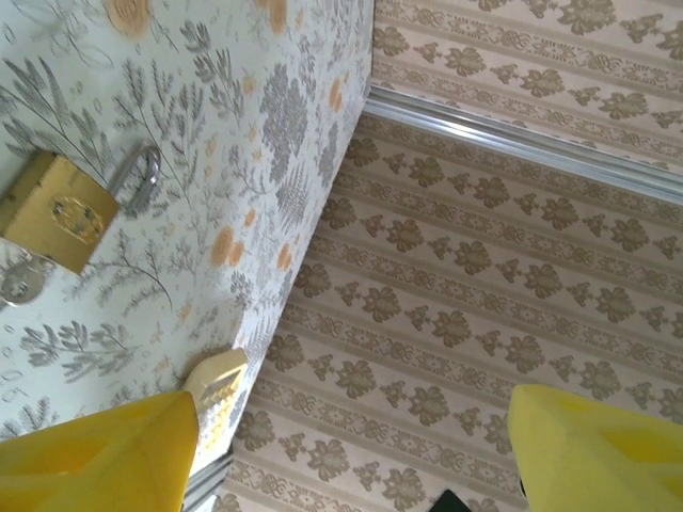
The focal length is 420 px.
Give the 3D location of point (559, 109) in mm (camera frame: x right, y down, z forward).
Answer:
(383, -263, 736)

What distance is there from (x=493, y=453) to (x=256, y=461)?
1.323ft

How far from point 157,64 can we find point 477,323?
0.676 m

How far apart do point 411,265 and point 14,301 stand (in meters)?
0.671

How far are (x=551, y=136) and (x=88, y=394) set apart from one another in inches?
33.55

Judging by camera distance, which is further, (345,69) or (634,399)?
(634,399)

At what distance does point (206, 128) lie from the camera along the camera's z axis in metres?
0.289

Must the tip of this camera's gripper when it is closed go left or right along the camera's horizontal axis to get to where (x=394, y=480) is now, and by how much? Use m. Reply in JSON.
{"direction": "right", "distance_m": 0.081}

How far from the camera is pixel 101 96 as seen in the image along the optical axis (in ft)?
0.628

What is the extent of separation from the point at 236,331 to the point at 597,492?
0.476 m

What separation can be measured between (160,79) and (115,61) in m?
0.035

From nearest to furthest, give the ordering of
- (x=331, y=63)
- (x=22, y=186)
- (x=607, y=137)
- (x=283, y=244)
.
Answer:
(x=22, y=186) → (x=331, y=63) → (x=283, y=244) → (x=607, y=137)

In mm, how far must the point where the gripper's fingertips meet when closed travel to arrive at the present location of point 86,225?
157

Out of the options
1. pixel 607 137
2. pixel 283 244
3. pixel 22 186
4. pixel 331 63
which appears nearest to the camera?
pixel 22 186

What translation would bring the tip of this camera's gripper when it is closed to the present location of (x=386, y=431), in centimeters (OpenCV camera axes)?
(7.0, 26.7, 62.0)

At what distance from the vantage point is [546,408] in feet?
0.253

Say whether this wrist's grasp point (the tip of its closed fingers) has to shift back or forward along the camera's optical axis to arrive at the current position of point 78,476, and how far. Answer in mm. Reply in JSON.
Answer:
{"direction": "back", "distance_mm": 34}

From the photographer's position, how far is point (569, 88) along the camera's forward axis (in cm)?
68.6

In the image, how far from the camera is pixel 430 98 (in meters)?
0.830

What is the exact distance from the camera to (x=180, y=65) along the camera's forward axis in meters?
0.239

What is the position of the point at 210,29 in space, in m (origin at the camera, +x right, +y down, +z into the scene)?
(-0.083, -0.141, 0.256)

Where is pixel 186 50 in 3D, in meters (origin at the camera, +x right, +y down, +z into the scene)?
(-0.092, -0.120, 0.239)

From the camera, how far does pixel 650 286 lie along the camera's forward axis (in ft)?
2.512

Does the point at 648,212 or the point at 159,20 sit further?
the point at 648,212

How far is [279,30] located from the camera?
0.346 meters

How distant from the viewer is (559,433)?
0.071 metres

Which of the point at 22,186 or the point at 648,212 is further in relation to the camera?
the point at 648,212
